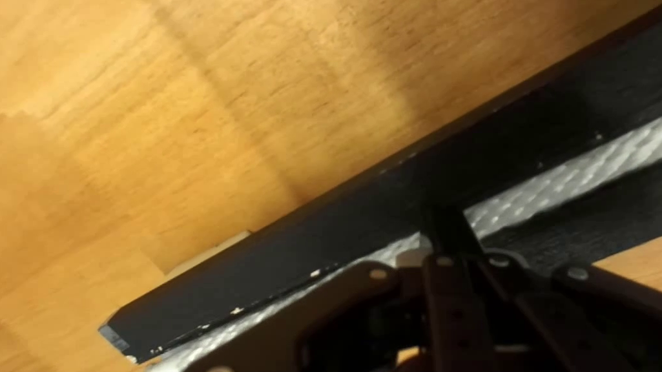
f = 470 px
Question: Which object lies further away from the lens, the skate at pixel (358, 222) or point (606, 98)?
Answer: skate at pixel (358, 222)

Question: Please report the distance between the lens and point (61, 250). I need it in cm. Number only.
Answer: 29.4

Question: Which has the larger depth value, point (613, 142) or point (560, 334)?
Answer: point (613, 142)

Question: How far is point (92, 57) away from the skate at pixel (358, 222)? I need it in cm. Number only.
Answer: 15.3

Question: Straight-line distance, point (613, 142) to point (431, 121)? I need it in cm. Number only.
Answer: 8.1

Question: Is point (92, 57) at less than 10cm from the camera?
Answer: No

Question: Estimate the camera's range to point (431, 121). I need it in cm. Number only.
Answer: 21.0

